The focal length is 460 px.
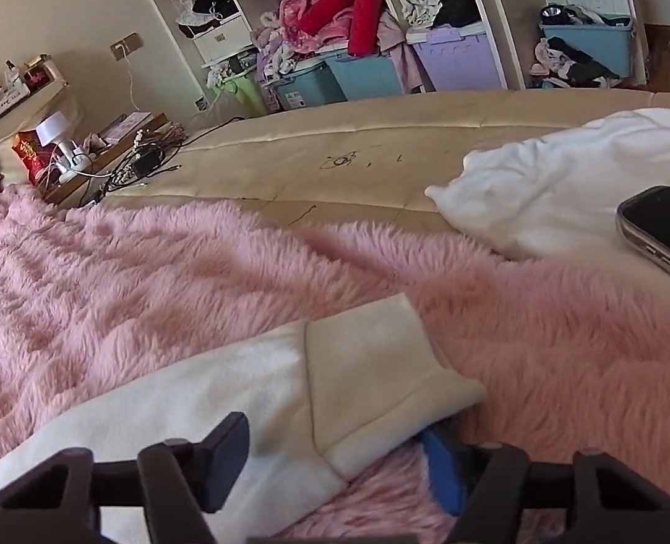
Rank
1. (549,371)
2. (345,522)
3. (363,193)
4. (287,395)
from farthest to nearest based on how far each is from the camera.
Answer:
1. (363,193)
2. (287,395)
3. (549,371)
4. (345,522)

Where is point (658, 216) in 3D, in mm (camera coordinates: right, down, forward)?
(176, -35, 208)

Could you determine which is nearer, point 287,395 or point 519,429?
point 519,429

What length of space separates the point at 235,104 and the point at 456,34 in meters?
1.24

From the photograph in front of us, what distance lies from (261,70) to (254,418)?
206.0cm

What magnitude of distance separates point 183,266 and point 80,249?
1.265ft

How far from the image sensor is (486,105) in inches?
21.38

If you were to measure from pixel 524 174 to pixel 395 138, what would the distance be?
25.5 centimetres

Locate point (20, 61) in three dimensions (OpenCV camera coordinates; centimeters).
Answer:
(-142.5, -100.7, 160.9)

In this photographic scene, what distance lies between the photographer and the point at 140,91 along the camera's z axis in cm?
208.0

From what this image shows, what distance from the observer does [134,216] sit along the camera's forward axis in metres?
0.65

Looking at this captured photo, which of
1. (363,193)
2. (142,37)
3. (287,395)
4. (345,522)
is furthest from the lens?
(142,37)

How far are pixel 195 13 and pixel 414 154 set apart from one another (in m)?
2.11

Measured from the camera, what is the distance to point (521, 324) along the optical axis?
18.6 cm

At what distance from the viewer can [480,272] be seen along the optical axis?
0.24 m

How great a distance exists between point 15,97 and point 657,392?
6.949 feet

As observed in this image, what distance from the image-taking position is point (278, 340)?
213mm

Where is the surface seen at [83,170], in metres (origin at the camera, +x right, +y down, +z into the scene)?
(-0.694, -0.294, 1.136)

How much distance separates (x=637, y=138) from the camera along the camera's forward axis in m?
0.31

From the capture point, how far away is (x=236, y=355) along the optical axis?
216mm

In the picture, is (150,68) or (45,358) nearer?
(45,358)

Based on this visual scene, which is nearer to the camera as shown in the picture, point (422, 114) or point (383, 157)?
point (383, 157)

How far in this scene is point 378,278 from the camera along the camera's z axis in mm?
284
